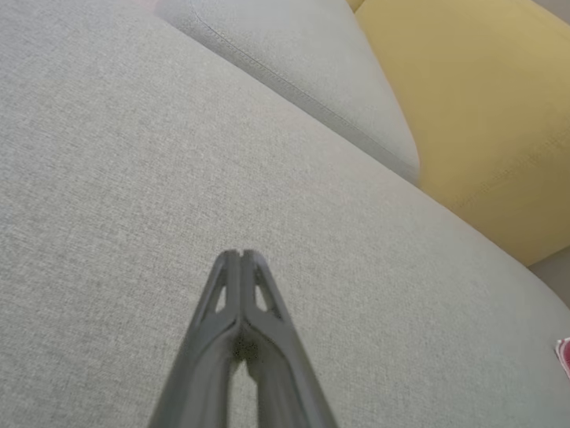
> how far away is the spot at (x=326, y=20) from the camera in this shot
No need to be exact.
roughly 88cm
> Distance of the spot at (x=148, y=203) from the lens? No need to be exact.
roughly 22cm
> Tell me how far into the scene the spot at (x=108, y=84) sits, measured from the camera. No need to be exact.
roughly 26cm
> Find the depth of the spot at (x=373, y=204). No need to be exact.
roughly 40cm
> Tell me how far into the scene the spot at (x=182, y=296) sits, measured from the camera. No need to be exact.
roughly 20cm
> So how far is the spot at (x=148, y=203) from the spot at (x=326, y=20)? No need to be exact.
roughly 80cm
> how far is the spot at (x=108, y=84) from the spot at (x=182, y=296) in real life
No need to be exact.
roughly 17cm
> From the camera's point of view, is the spot at (x=145, y=101) more than 10cm away?
yes
